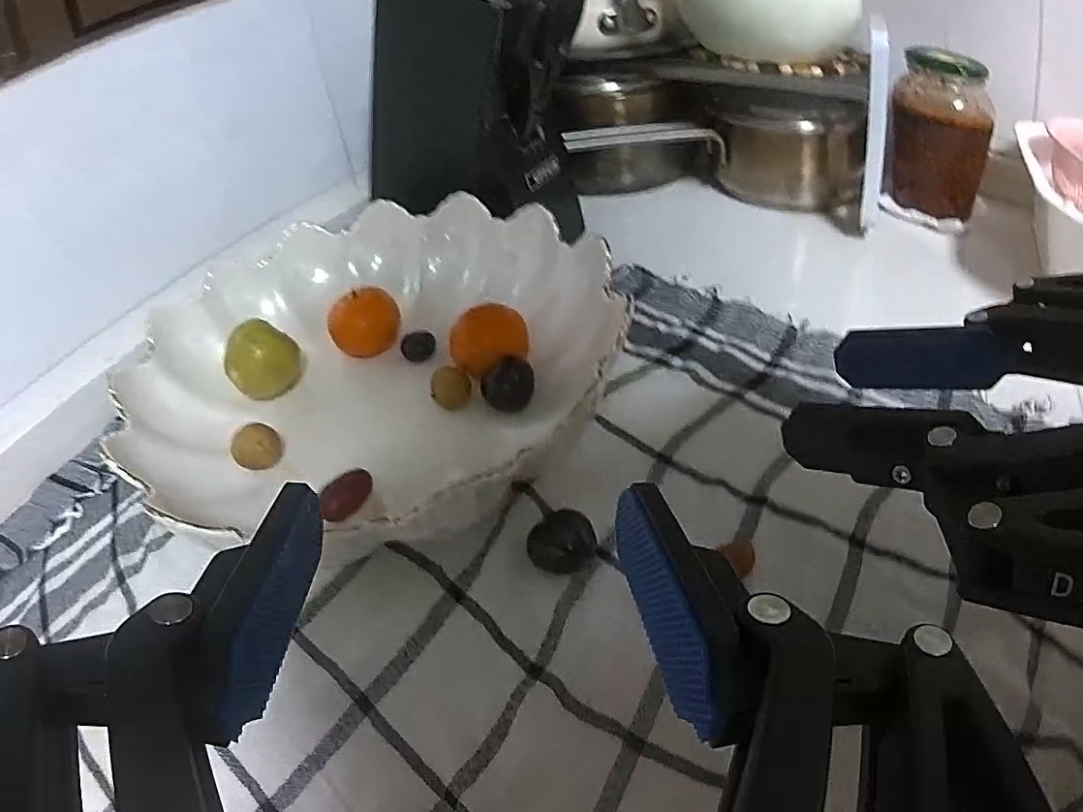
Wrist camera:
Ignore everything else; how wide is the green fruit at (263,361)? 1.9 inches
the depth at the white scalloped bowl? 11.5 inches
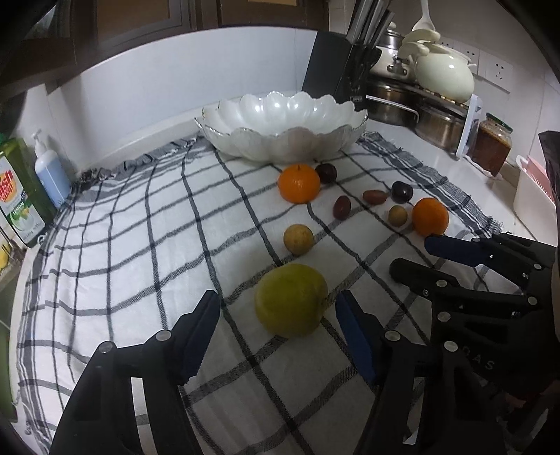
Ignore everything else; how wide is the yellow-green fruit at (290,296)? 1.7 inches
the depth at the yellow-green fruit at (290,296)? 4.6 inches
